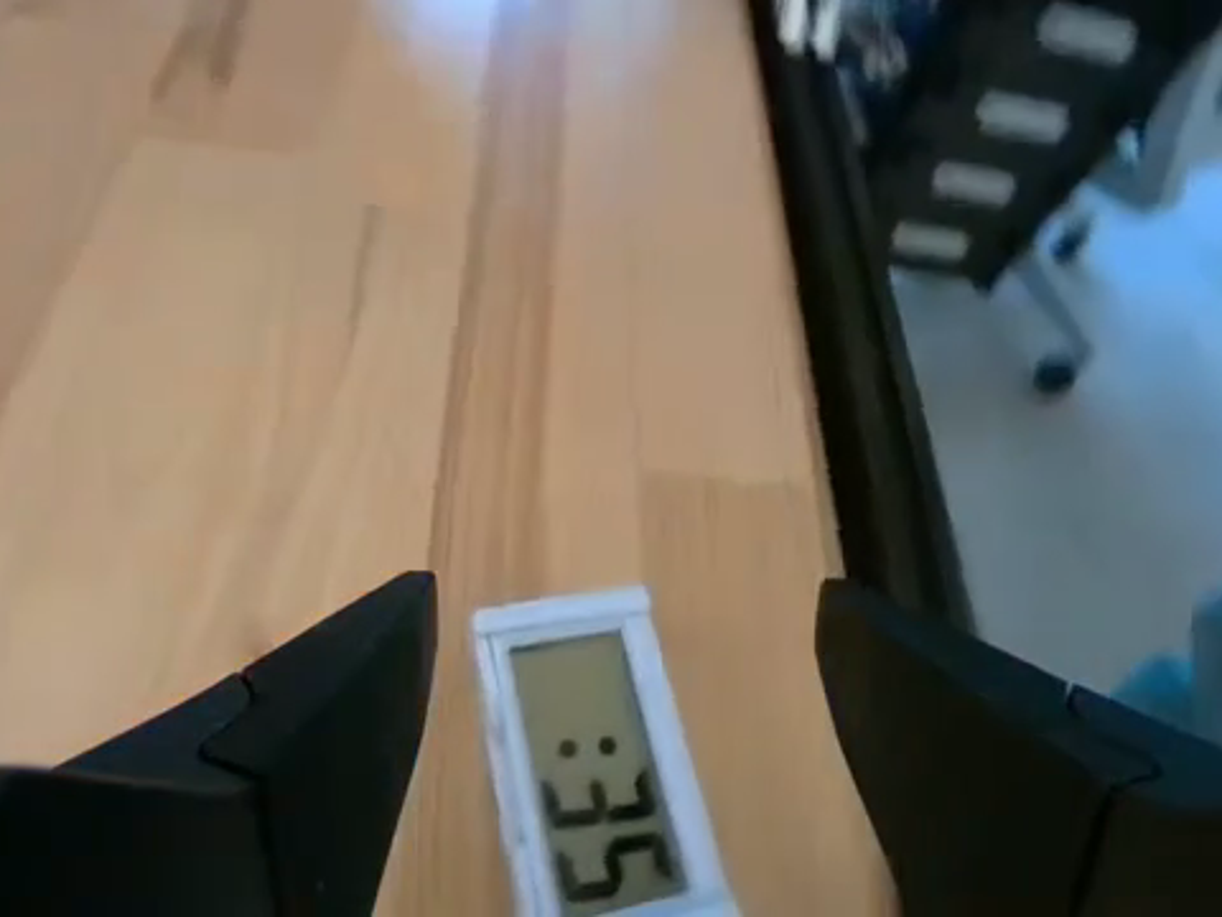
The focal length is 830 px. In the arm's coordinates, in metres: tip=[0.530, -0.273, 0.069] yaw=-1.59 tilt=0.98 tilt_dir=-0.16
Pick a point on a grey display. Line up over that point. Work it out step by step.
Grey display: pixel (586, 762)
Going straight down, the gripper lands at: (551, 721)
Error right in the picture ≈ 0.006 m
Error up in the picture ≈ -0.007 m
Picture right, in the arm's axes = (cos(yaw), sin(yaw)) = (cos(-1.59), sin(-1.59)) = (-0.019, -1.000)
Picture up, in the arm's axes = (-sin(yaw), cos(yaw)) = (1.000, -0.019)
Move = error right · picture right + error up · picture up = 0.006 · (-0.019, -1.000) + (-0.007) · (1.000, -0.019) = (-0.007, -0.006) m
Target = tip + move = (0.530, -0.273) + (-0.007, -0.006) = (0.523, -0.279) m
Distance to move = √((-0.007)² + (-0.006)²) = 0.009 m
Lined up already (within 0.02 m)? 0.009 < 0.02, so yes
